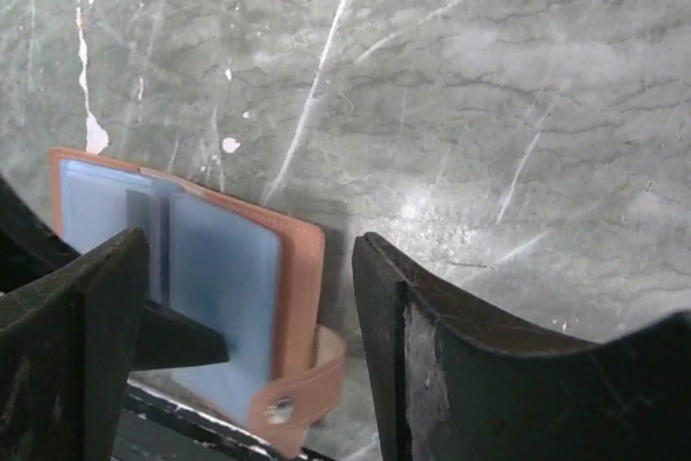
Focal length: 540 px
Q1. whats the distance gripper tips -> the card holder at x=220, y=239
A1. 0.068 metres.

